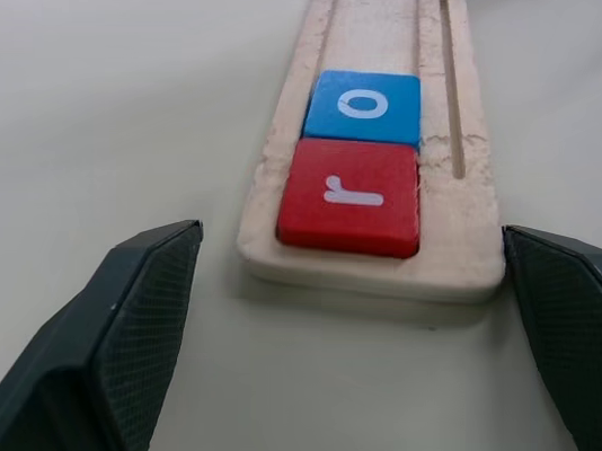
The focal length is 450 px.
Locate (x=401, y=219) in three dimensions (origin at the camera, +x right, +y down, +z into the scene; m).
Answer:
(0.021, -0.001, 0.093)

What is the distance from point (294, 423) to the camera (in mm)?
80

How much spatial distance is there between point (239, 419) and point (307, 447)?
0.01 meters

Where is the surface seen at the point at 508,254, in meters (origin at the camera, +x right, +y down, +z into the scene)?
(0.045, 0.006, 0.095)

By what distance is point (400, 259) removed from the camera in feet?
0.30

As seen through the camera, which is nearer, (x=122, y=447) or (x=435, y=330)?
(x=122, y=447)

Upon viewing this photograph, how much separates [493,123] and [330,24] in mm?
71

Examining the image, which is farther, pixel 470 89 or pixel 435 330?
pixel 470 89

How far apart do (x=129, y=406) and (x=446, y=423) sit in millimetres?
53

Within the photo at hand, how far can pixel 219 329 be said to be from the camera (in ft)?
0.30

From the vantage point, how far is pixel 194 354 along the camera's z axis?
0.290 ft

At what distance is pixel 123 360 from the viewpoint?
64 mm

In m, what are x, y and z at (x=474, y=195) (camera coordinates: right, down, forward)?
(0.040, -0.007, 0.101)

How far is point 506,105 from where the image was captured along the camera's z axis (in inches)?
5.19

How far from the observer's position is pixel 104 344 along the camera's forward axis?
0.198ft

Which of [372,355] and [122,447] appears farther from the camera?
[372,355]

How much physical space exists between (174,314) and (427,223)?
0.06m

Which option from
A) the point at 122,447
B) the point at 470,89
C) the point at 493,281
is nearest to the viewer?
the point at 122,447

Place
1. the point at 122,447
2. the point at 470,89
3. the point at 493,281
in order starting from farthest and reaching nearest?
the point at 470,89 → the point at 493,281 → the point at 122,447

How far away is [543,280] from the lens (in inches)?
3.37

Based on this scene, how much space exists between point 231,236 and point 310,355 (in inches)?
1.40

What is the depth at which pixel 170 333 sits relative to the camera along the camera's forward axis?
8.4cm
